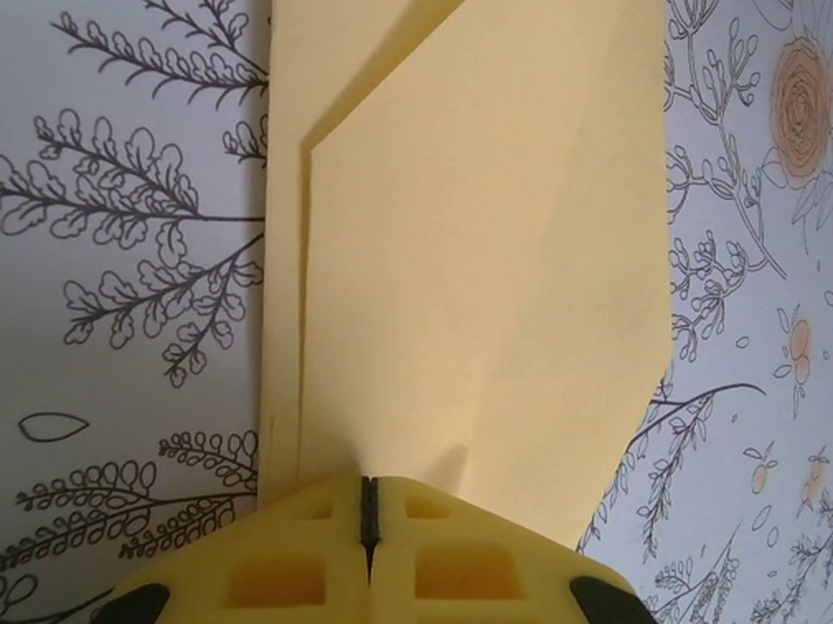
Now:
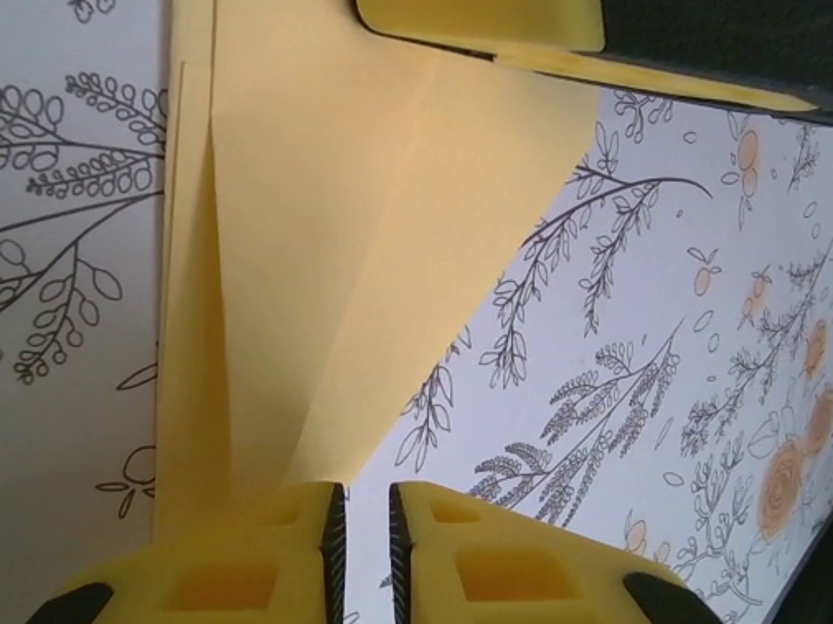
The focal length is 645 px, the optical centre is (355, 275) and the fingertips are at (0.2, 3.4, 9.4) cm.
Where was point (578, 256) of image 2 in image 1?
[635, 486]
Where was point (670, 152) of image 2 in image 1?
[723, 362]
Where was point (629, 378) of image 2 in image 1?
[689, 594]
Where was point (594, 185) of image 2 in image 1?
[651, 413]
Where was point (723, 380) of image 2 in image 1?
[784, 572]
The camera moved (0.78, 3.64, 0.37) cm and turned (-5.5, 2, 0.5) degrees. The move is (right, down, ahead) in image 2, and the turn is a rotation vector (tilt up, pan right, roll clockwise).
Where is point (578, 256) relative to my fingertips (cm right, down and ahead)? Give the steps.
Same point in image 1: (635, 486)
Lens distortion: small
Corrected for the turn = (635, 486) rotated by (5.5, -2, -0.5) degrees = (603, 415)
Parallax in y = 415 − 256 = 159 px
Pixels from centre = 415 − 275 = 140 px
Depth = (focal length × move down − pixels from centre × move ahead) ÷ parallax = (645 × 3.64 − 140 × 0.37) ÷ 159 = (2347.8 − 51.8) ÷ 159 = 2296 ÷ 159 = 14.4 cm
Right of the camera = (x − centre x) × depth ÷ focal length = (578 − 355) × 14.4 ÷ 645 = 5.0 cm
Down from the camera = (y − centre y) × depth ÷ focal length = (256 − 275) × 14.4 ÷ 645 = -0.4 cm
Offset = (right, down, depth) − fingertips = (5.0, -0.4, 14.4) − (0.2, 3.4, 9.4) = (4.8, -3.8, 5.0) cm
Between the fingers? no
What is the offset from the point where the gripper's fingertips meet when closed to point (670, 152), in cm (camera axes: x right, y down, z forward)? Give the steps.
Same point in image 1: (723, 362)
Lens distortion: small
Corrected for the turn = (723, 362) rotated by (5.5, -2, -0.5) degrees = (691, 296)
Parallax in y = 296 − 152 = 144 px
Pixels from centre = 296 − 275 = 21 px
Depth = (focal length × move down − pixels from centre × move ahead) ÷ parallax = (645 × 3.64 − 21 × 0.37) ÷ 144 = (2347.8 − 7.77) ÷ 144 = 2340.03 ÷ 144 = 16.3 cm
Right of the camera = (x − centre x) × depth ÷ focal length = (670 − 355) × 16.3 ÷ 645 = 8.0 cm
Down from the camera = (y − centre y) × depth ÷ focal length = (152 − 275) × 16.3 ÷ 645 = -3.1 cm
Offset = (right, down, depth) − fingertips = (8.0, -3.1, 16.3) − (0.2, 3.4, 9.4) = (7.8, -6.5, 6.9) cm
Between the fingers? no
